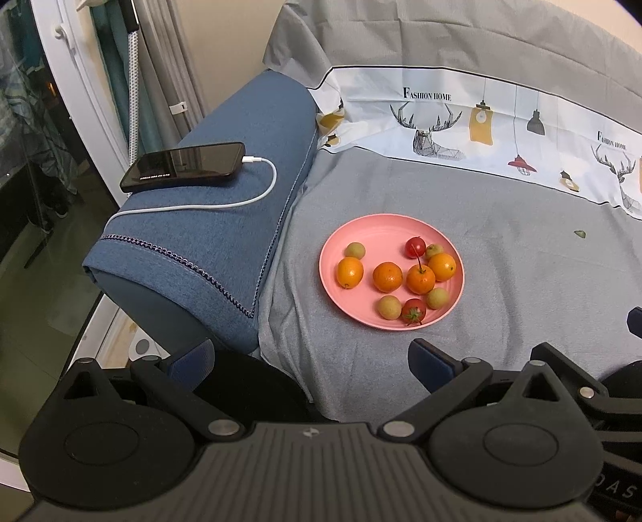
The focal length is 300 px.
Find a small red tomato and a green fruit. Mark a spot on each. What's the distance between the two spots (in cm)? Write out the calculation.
Small red tomato: pixel (413, 312), depth ≈ 33.5 cm
Green fruit: pixel (389, 307), depth ≈ 35.1 cm
Offset in the image plane ≈ 2.7 cm
Depth offset = 35.1 - 33.5 = 1.6 cm
Distance = sqrt(offset in the image plane^2 + depth offset^2) = sqrt(2.7^2 + 1.6^2) = 3.1 cm
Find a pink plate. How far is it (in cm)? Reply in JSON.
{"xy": [384, 234], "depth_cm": 44.4}
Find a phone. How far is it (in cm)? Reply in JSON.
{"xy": [206, 164], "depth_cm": 32.8}
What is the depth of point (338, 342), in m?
0.353
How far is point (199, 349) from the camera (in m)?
0.123
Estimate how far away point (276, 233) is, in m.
0.434
